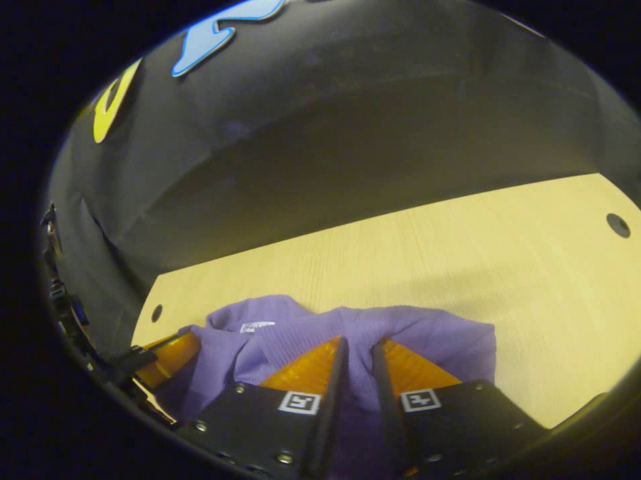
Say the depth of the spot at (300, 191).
The spot at (300, 191) sits about 27.6 cm away.
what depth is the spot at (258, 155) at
About 24.0 cm from the camera.
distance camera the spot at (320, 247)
About 28.6 cm from the camera.
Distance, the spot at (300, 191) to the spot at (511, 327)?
I get 28.6 cm.
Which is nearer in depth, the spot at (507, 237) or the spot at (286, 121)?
The spot at (507, 237) sits closer.
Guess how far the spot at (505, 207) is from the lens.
Somewhere near 19.2 cm.
